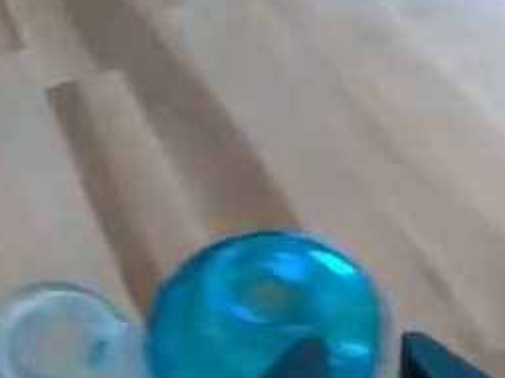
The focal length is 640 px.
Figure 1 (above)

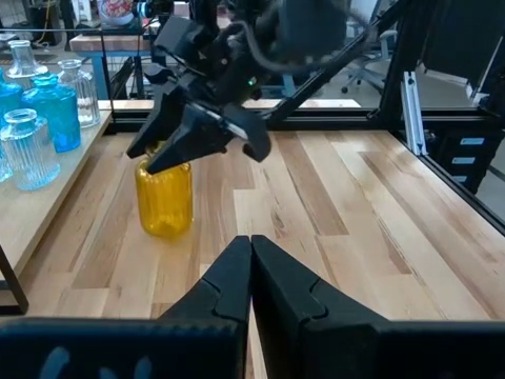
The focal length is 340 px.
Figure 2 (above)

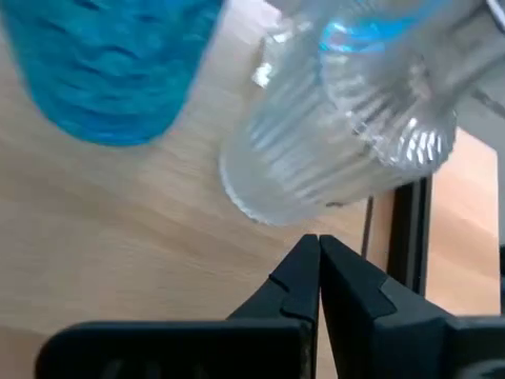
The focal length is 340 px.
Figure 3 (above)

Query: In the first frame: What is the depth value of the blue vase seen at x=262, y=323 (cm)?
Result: Around 17.3 cm
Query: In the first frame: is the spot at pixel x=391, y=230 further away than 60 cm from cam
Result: Nope
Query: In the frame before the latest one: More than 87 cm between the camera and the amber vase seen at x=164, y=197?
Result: Nope
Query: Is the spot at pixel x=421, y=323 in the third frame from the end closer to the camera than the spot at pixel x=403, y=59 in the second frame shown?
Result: Yep
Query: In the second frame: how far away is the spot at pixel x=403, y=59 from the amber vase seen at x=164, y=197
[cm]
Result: Around 50.2 cm
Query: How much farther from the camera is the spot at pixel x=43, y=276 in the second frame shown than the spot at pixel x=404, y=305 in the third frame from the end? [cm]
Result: 4.7 cm
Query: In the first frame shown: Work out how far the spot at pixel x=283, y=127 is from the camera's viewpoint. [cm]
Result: Around 35.8 cm
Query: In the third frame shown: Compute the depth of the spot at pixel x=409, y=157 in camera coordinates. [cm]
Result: Around 9.9 cm
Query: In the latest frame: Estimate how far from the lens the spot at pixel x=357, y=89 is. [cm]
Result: Around 9.5 cm
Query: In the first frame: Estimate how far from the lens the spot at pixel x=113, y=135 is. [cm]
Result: Around 35.4 cm
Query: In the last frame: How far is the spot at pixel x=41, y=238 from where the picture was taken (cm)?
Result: Around 13.6 cm
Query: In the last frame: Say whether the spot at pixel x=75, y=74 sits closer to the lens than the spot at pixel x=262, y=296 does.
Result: Nope
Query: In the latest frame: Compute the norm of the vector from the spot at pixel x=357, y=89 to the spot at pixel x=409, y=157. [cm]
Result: Around 2.6 cm
